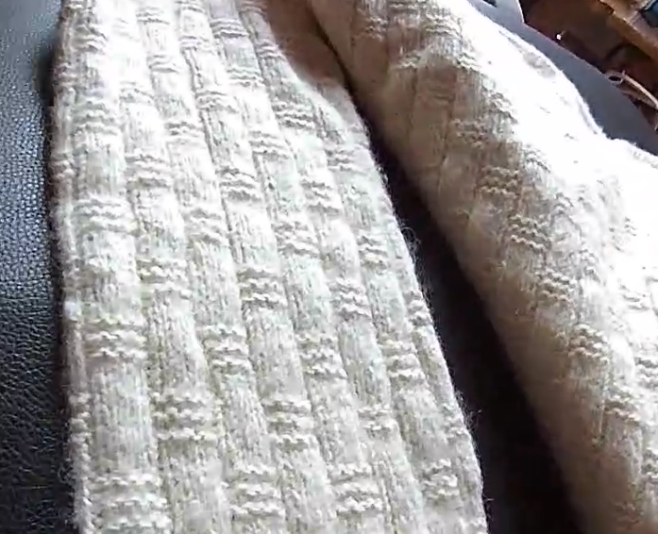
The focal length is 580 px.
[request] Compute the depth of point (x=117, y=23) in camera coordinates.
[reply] ~7.3 inches
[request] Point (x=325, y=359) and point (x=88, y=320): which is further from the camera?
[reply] point (x=325, y=359)
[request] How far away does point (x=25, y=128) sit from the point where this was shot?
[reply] ~6.2 inches
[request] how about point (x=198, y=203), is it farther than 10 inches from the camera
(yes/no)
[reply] no
